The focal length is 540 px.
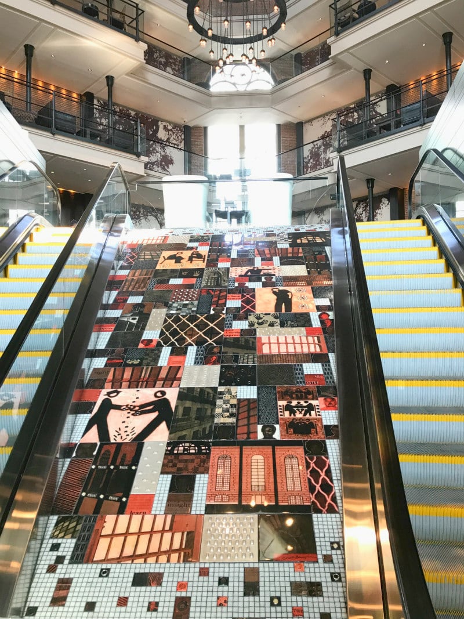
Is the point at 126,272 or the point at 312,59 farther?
the point at 312,59

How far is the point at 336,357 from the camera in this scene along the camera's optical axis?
338 cm

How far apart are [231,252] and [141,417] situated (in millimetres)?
2891

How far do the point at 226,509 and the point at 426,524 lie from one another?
92 centimetres

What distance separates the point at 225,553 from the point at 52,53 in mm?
13835

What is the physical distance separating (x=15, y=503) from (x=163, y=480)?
750 mm

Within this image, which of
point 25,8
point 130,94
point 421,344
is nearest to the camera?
point 421,344

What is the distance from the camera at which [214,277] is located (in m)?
5.23

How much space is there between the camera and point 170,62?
17109 mm

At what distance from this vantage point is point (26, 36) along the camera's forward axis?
12.4 m

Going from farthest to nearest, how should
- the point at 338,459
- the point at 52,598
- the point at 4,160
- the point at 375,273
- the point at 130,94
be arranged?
the point at 130,94 > the point at 4,160 > the point at 375,273 > the point at 338,459 > the point at 52,598

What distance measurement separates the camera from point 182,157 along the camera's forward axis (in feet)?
58.3

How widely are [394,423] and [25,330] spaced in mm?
2017

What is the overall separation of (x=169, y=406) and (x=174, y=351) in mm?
681

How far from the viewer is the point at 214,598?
2225mm

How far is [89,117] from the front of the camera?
50.8ft

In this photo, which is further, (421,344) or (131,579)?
(421,344)

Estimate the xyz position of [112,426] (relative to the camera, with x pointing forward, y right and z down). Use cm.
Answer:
(326, -72, 70)

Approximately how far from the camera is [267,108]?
16953 millimetres

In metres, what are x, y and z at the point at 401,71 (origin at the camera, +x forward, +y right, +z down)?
(14.34, 4.48, -6.28)

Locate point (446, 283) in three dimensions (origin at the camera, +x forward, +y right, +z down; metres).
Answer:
(4.32, 1.71, -0.20)

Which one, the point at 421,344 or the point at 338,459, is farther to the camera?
the point at 421,344

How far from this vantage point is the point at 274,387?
3566 millimetres
